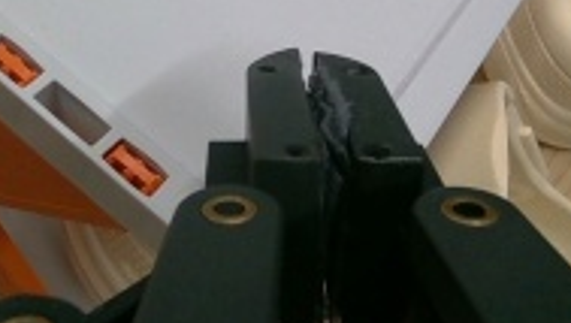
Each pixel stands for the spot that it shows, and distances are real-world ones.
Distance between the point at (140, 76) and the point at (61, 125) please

~1.7 cm

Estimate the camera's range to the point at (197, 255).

~6.6 cm

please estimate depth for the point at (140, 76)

~11.1 cm

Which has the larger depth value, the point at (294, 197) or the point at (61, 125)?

the point at (61, 125)

